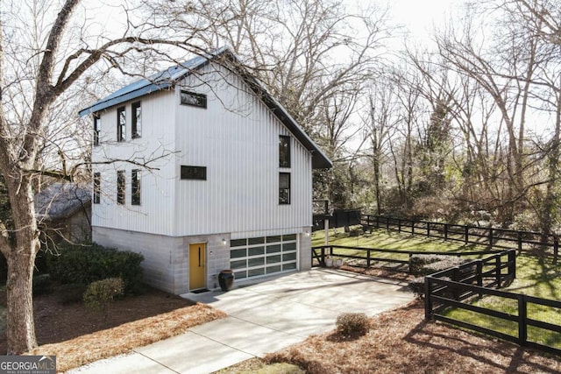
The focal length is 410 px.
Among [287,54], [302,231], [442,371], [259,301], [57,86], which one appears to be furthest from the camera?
[287,54]

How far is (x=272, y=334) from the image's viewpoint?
384 inches

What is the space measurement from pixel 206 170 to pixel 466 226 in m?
14.5

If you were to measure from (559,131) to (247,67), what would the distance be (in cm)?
867

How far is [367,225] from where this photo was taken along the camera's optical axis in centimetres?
2970

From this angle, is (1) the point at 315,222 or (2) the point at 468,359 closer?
(2) the point at 468,359

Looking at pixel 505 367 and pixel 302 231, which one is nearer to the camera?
pixel 505 367

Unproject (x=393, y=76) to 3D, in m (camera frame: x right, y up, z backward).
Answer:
(9.71, 9.52, -34.91)

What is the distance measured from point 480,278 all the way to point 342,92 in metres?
15.9

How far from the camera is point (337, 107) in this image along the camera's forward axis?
3497cm

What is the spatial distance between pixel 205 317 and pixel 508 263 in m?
10.4

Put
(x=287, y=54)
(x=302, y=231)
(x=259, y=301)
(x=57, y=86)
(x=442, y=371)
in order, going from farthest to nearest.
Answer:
(x=287, y=54) > (x=302, y=231) > (x=259, y=301) > (x=57, y=86) > (x=442, y=371)

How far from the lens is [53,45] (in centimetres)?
821

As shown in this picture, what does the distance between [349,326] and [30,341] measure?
6.93 metres

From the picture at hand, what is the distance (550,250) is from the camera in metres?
18.8

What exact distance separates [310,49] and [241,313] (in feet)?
59.0

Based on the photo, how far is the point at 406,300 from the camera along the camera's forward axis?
12.3m

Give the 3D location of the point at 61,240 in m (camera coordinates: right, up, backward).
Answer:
(-10.69, -2.61, -19.80)

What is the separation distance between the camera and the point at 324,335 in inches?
367

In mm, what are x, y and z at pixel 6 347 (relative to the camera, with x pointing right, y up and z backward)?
(-6372, -3731, -9422)

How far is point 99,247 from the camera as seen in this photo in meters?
16.2

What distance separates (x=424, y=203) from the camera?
96.0 feet

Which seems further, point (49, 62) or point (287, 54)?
point (287, 54)
